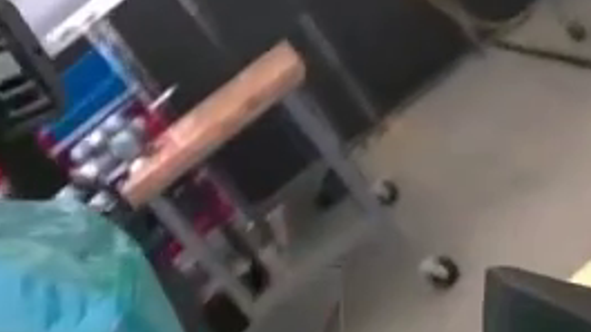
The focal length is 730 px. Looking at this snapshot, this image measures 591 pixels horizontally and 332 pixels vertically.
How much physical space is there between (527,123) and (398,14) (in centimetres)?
170.7

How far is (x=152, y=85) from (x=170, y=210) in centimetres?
247.0

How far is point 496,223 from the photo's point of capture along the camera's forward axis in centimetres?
276.4

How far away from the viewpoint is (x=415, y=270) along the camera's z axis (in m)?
2.897

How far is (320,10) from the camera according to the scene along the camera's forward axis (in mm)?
4782

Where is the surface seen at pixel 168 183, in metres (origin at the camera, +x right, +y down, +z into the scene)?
(-0.428, 0.061, 2.487)

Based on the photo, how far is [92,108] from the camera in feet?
14.820

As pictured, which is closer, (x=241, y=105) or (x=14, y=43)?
(x=14, y=43)

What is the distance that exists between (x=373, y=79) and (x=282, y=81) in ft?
8.433

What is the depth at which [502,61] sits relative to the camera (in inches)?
172.13

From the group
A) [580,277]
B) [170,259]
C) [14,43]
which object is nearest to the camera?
[14,43]

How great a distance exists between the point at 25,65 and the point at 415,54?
185.60 inches

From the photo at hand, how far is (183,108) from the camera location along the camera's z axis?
4812 mm

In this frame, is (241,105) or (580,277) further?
(241,105)

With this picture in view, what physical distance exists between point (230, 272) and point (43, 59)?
2.298 m

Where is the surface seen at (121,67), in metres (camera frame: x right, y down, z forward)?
(-1.084, -0.616, 4.612)

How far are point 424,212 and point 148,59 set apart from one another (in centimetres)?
236.2

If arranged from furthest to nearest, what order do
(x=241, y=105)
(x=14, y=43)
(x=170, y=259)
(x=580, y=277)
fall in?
(x=170, y=259)
(x=241, y=105)
(x=580, y=277)
(x=14, y=43)

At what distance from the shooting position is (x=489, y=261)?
2.566 metres

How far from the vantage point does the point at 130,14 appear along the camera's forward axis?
4.751 metres

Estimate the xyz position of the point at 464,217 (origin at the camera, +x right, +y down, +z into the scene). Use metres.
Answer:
(0.717, 0.216, 2.994)

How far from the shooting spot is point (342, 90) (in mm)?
4905
